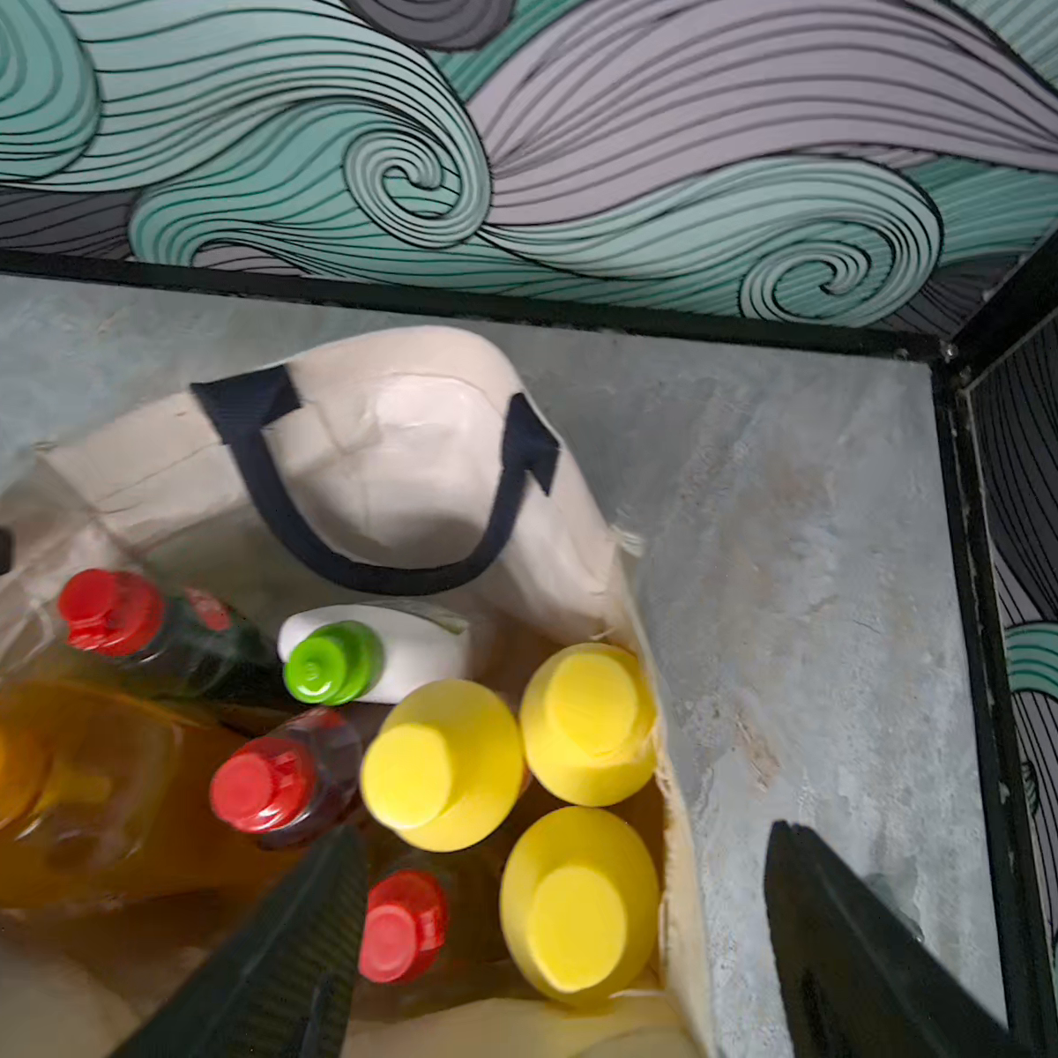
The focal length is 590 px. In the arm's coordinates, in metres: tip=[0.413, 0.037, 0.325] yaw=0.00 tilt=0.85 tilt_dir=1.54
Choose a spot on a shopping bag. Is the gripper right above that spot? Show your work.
Shopping bag: at (415, 448)
Spot straight below the gripper: (546, 821)
Error right in the image ≈ -0.070 m
Error up in the image ≈ 0.164 m
Image right, in the arm's axes = (cos(yaw), sin(yaw)) = (cos(0.00), sin(0.00)) = (1.000, 0.000)
Image up, in the arm's axes = (-sin(yaw), cos(yaw)) = (0.000, 1.000)
Move = error right × image right + error up × image up = -0.070 × (1.000, 0.000) + 0.164 × (0.000, 1.000) = (-0.070, 0.164) m
New position = tip + move = (0.413, 0.037) + (-0.070, 0.164) = (0.343, 0.201) m
Length of the move = √((-0.070)² + 0.164²) = 0.178 m
Lined up (within 0.02 m)? 0.178 ≥ 0.02, so no
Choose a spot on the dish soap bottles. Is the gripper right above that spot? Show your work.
Dish soap bottles: at (442, 765)
Spot straight below the gripper: (546, 821)
Error right in the image ≈ -0.030 m
Error up in the image ≈ 0.015 m
Image right, in the arm's axes = (cos(yaw), sin(yaw)) = (cos(0.00), sin(0.00)) = (1.000, 0.000)
Image up, in the arm's axes = (-sin(yaw), cos(yaw)) = (0.000, 1.000)
Move = error right × image right + error up × image up = -0.030 × (1.000, 0.000) + 0.015 × (0.000, 1.000) = (-0.030, 0.015) m
New position = tip + move = (0.413, 0.037) + (-0.030, 0.015) = (0.383, 0.052) m
Length of the move = √((-0.030)² + 0.015²) = 0.034 m
Lined up (within 0.02 m)? 0.034 ≥ 0.02, so no
